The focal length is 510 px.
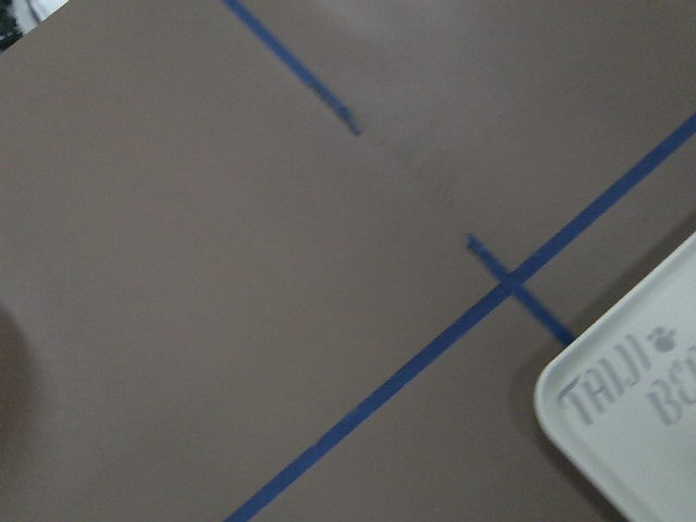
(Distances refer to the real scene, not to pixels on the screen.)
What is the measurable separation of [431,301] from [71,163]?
293 mm

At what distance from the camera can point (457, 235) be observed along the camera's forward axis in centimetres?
34.1

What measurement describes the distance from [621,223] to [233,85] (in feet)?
0.961

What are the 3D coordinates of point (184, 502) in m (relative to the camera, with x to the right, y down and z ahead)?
(-0.110, 0.161, 0.340)

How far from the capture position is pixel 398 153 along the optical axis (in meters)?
0.358

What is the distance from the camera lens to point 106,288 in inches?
14.54

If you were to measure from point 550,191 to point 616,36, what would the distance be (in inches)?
4.91

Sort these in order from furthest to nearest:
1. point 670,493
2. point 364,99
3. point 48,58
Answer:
point 48,58, point 364,99, point 670,493

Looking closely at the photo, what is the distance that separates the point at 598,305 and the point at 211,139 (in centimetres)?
29.4

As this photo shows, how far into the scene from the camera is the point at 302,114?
0.374 meters

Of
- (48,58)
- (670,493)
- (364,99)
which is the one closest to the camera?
(670,493)

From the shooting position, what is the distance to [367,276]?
0.345 metres

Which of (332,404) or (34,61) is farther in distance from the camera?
(34,61)

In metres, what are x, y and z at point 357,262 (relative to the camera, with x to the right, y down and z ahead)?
(0.006, -0.001, 0.348)

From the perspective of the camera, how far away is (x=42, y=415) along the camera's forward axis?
36.4 centimetres

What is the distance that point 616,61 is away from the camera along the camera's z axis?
35.0 cm

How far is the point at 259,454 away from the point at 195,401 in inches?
2.27

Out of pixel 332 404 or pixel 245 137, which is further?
pixel 245 137

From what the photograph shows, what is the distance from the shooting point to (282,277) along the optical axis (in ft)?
1.165

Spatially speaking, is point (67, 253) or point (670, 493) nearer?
point (670, 493)

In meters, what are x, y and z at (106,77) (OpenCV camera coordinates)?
(-0.193, -0.148, 0.401)

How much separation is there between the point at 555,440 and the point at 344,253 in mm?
179

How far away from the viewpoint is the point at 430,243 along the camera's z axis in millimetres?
343
